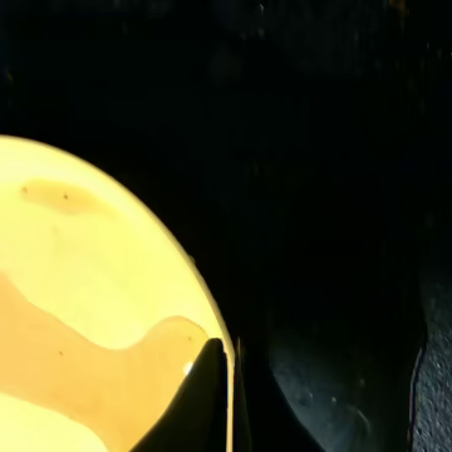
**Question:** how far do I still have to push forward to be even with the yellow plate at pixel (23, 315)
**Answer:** Around 0.058 m forward.

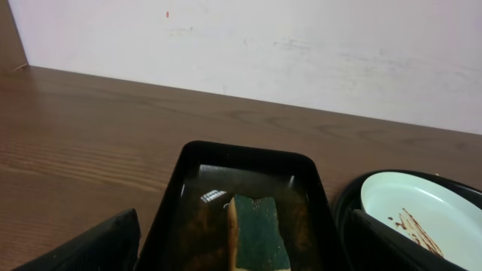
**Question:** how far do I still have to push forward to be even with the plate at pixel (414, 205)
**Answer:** Around 0.199 m forward.

